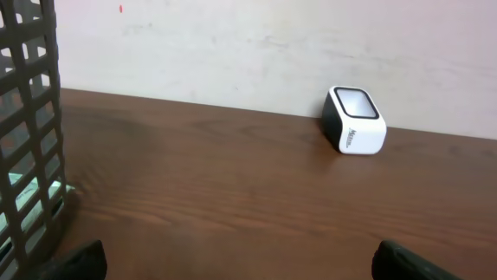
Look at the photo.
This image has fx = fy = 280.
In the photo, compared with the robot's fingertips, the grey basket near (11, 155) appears higher.
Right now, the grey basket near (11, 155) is 161 millimetres from the gripper tips.
